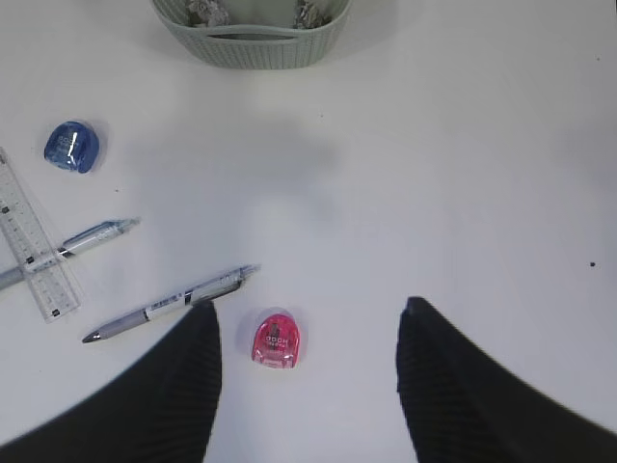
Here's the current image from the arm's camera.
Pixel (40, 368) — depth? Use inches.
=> I'd say 15.3 inches.
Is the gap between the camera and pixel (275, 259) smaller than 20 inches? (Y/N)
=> Y
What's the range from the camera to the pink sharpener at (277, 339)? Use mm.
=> I'd estimate 378 millimeters.
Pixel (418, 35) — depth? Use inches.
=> 17.1 inches, roughly.
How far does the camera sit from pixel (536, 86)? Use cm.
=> The camera is 42.9 centimeters from pixel (536, 86).
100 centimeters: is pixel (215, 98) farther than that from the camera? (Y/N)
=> N
